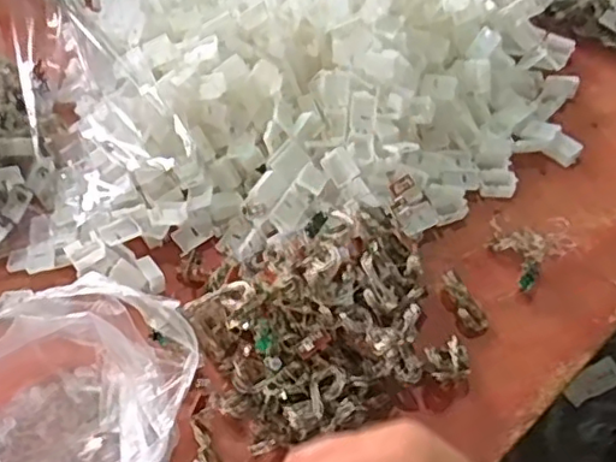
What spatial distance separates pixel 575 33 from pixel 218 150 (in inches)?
14.48

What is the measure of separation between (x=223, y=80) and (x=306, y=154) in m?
0.084

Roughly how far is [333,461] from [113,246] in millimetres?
284

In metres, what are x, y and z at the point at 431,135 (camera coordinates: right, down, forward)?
(0.099, -0.076, 0.583)

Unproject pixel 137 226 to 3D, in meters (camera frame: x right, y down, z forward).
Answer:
(-0.126, -0.002, 0.501)

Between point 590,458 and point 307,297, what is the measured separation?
0.545 meters

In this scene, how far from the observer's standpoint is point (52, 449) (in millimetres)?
407

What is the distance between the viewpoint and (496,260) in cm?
51.3

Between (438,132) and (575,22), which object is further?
(575,22)

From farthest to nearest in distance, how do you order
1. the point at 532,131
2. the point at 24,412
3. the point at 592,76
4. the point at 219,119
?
the point at 592,76 > the point at 532,131 > the point at 219,119 > the point at 24,412

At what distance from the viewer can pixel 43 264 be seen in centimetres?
48.7

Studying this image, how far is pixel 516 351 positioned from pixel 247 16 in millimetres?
337

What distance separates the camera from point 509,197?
55.5 centimetres

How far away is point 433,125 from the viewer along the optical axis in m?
0.580

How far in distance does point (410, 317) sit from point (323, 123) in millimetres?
189

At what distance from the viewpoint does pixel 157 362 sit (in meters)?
0.408

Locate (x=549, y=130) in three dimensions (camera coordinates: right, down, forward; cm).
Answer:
(19.4, -7.9, 58.7)

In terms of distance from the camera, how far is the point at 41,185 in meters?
0.528

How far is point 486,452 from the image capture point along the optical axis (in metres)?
0.417

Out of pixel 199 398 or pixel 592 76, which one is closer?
pixel 199 398

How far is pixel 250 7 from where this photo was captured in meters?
0.578

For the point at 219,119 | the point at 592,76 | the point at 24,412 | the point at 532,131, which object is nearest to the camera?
the point at 24,412

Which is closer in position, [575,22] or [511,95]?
[511,95]
